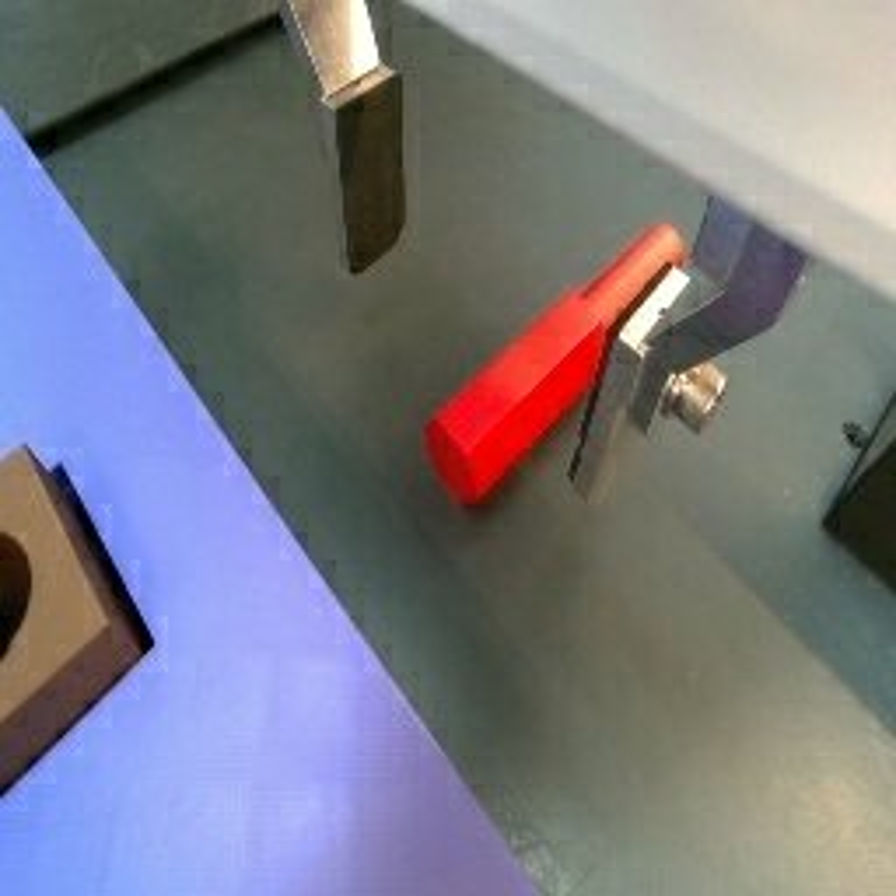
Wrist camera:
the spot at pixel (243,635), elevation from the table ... 54 mm.
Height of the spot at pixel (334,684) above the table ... 54 mm.
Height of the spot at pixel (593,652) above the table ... 0 mm.
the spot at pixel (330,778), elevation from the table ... 54 mm.
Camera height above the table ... 135 mm.
